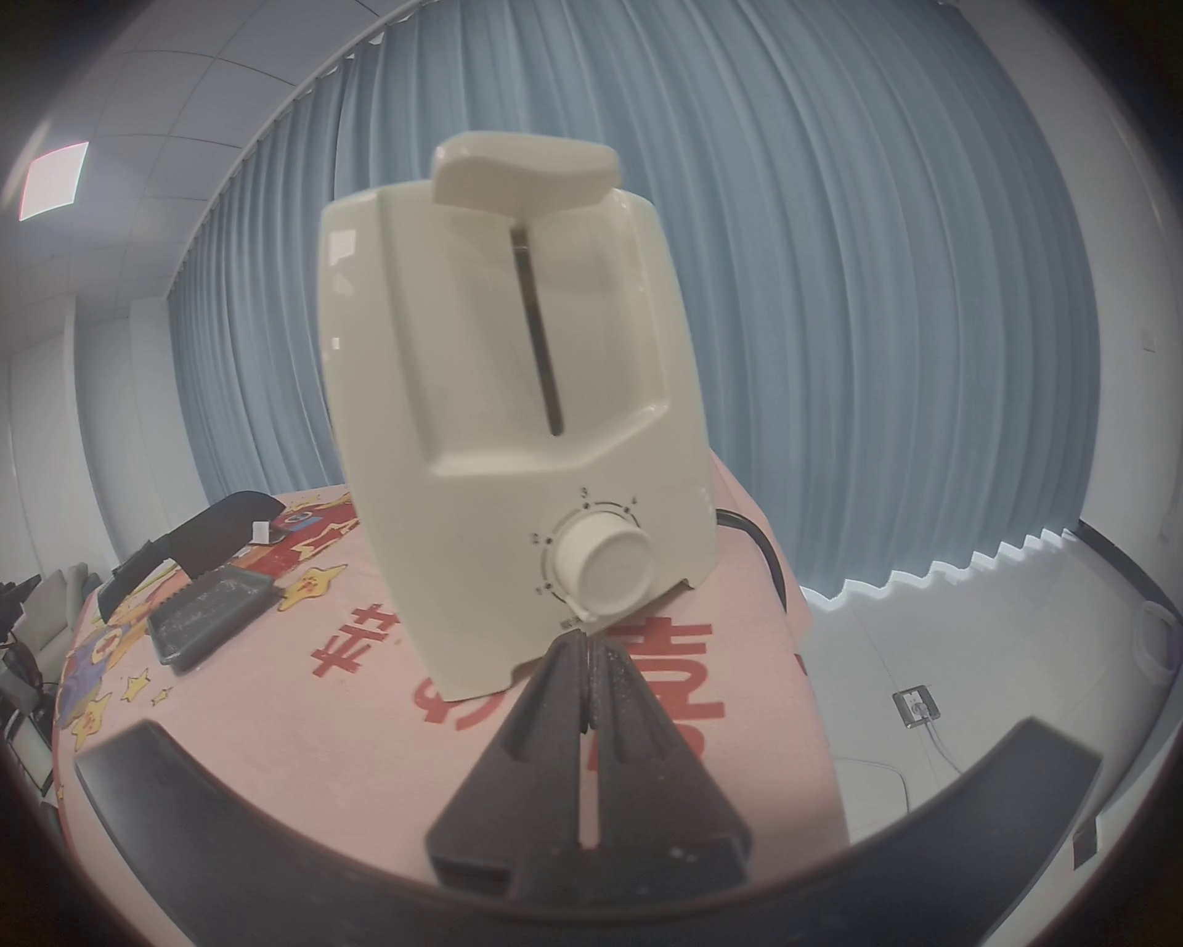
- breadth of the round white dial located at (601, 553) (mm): 29
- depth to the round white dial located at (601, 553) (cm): 8
